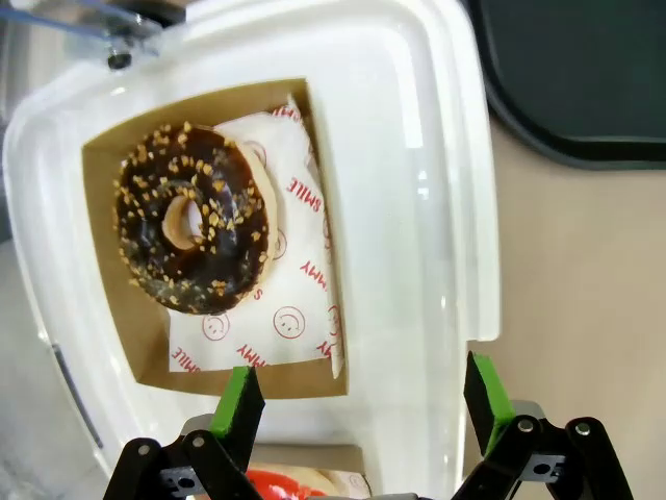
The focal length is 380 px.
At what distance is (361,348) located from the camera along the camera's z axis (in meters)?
0.20

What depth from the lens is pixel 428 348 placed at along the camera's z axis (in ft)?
0.62

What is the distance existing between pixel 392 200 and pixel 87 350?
243mm

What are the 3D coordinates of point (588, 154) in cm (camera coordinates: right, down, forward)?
(12.4, -4.9, 15.0)

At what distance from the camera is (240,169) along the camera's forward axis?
15.5cm

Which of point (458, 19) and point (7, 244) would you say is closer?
point (458, 19)

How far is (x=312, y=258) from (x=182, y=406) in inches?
5.68

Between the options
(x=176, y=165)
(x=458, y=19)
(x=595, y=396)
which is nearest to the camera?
(x=458, y=19)

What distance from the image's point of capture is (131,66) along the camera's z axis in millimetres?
151

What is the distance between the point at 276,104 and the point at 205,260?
78mm

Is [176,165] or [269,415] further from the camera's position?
[269,415]

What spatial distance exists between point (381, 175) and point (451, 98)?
48 millimetres

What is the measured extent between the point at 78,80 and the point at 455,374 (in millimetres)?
274

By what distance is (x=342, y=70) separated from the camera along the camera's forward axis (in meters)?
0.16

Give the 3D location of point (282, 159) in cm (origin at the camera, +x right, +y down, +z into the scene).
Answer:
(-2.4, -4.5, 17.4)

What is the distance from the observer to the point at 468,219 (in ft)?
0.51

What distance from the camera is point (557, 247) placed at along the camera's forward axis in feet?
0.56

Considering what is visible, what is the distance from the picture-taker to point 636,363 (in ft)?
0.57

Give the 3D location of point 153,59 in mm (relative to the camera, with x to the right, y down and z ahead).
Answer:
(-91, -99, 159)

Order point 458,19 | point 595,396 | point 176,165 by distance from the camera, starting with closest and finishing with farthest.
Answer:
1. point 458,19
2. point 176,165
3. point 595,396

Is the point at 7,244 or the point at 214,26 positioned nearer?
the point at 214,26

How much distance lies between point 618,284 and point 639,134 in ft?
0.27

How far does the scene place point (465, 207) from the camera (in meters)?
0.15
